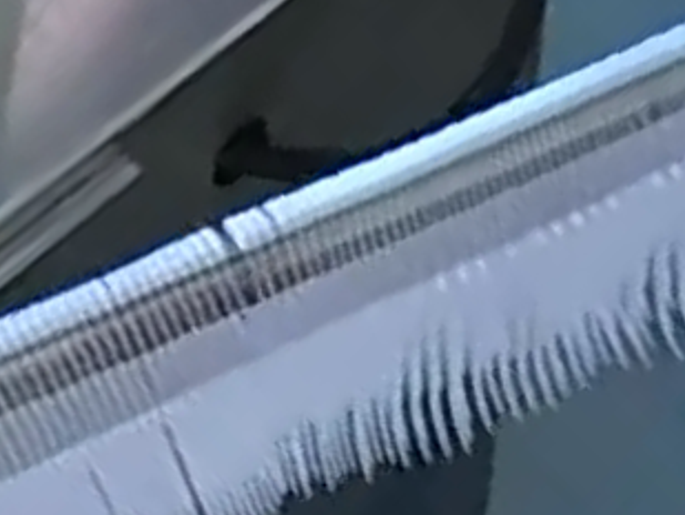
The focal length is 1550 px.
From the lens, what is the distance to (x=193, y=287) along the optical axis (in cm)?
22.6

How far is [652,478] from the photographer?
1413 millimetres

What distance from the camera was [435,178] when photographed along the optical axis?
0.776 feet

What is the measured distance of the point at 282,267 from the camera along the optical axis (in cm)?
23.0

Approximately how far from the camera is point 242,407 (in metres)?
0.248

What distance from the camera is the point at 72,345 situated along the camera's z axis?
0.222 m

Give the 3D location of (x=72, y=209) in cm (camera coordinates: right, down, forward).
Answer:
(-9.2, -1.6, 54.6)

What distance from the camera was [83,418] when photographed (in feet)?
0.746

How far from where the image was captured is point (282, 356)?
23.9cm

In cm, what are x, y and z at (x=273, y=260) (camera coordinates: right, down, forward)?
(-1.0, 0.1, 22.9)

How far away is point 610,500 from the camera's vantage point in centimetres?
144.4
